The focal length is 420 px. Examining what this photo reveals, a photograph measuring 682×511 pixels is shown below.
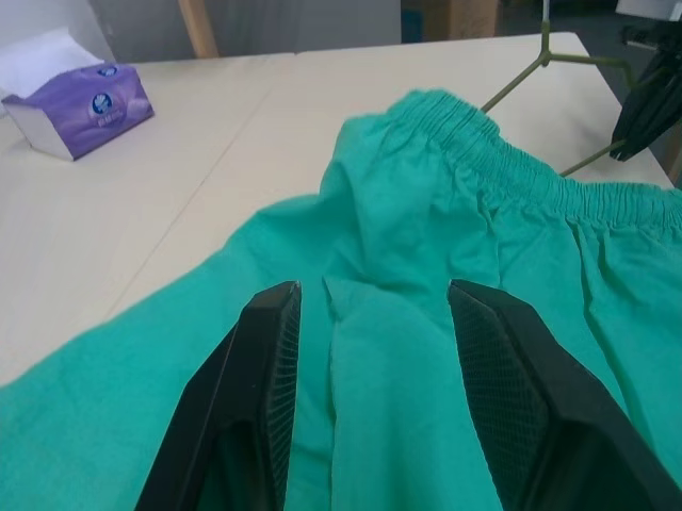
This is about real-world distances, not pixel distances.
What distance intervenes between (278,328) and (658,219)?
9.41 inches

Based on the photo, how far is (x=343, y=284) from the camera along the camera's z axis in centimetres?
23.3

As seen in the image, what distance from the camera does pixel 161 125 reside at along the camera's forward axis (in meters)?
0.49

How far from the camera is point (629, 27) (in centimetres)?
27.4

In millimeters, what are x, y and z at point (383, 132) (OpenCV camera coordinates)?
(22, -64, 215)

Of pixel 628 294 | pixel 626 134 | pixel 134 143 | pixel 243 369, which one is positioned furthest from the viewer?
pixel 134 143

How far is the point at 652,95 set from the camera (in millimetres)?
267

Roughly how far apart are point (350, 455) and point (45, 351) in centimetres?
19.5

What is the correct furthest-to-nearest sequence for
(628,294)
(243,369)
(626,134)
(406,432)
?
(626,134) → (628,294) → (406,432) → (243,369)

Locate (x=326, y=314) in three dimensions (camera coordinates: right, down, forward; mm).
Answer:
(-7, 30, 225)

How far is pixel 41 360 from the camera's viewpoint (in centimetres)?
23.0

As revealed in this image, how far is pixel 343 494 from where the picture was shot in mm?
147

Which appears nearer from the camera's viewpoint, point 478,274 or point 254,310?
point 254,310

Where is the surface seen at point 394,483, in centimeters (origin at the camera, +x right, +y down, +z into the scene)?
(1.9, 7.9, 14.6)

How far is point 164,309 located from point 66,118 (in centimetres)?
32.0

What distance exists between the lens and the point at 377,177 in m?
0.21

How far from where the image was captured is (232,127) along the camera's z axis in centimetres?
46.1

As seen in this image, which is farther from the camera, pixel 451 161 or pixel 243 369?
pixel 451 161

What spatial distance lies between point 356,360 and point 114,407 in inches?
4.61

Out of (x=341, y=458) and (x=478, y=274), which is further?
(x=478, y=274)

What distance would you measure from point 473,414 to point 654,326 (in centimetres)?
15.3

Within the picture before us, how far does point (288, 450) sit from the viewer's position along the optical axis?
3.01 inches

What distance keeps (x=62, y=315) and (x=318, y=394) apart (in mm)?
191
